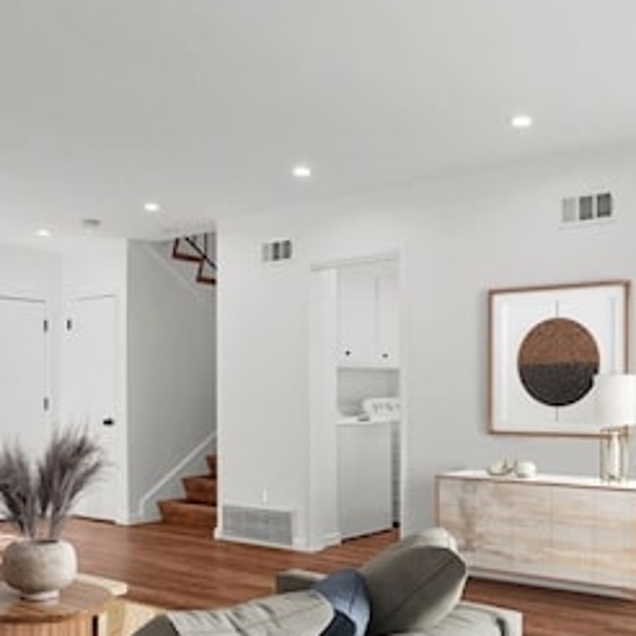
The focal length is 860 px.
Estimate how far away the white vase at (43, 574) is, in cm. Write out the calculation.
Edge pixels: (0, 570), (77, 570)
Real size ≈ 30.7 cm
Size in pixels = 77 - 0 = 77 px
Distance = focal length · real size / size in pixels = 860 · 30.7 / 77 = 342.9 cm
